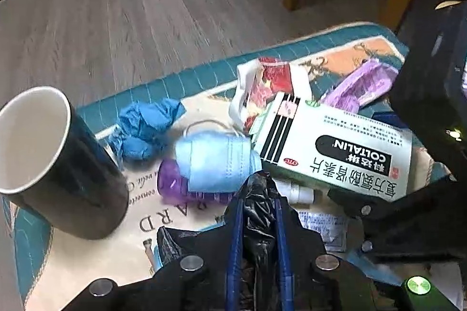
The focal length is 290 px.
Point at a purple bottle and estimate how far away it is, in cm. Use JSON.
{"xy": [171, 185], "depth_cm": 22.4}
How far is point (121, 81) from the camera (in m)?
0.626
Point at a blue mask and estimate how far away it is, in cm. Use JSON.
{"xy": [216, 161], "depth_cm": 19.6}
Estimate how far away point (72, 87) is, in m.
0.617
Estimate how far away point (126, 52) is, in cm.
67.8
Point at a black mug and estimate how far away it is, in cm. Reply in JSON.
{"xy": [41, 157], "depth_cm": 17.6}
